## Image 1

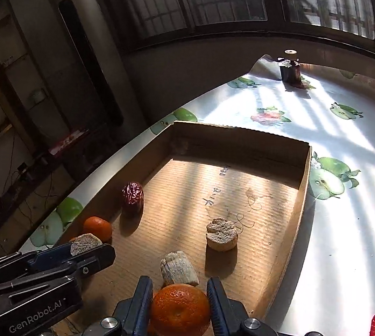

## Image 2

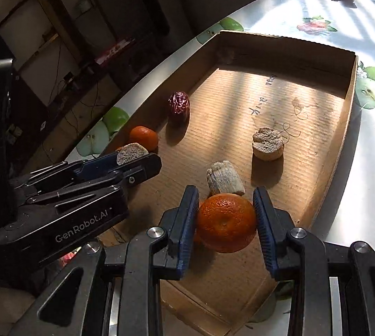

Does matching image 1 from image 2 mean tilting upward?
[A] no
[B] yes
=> B
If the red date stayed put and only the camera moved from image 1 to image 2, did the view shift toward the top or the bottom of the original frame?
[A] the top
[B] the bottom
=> B
